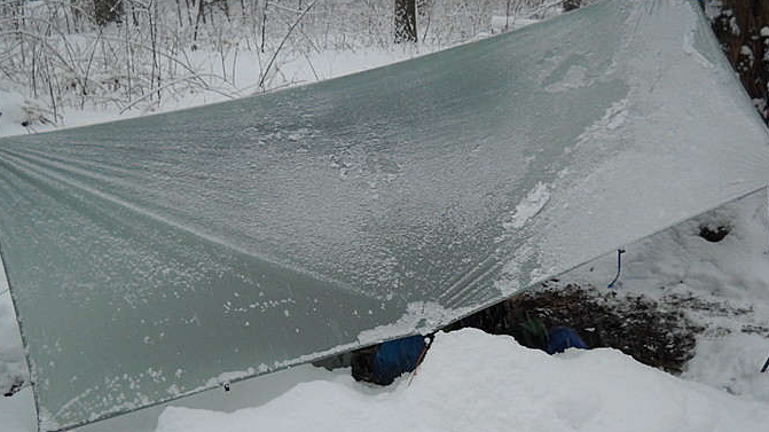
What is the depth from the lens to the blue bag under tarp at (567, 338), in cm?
242.0
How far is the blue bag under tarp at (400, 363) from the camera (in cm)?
230.5
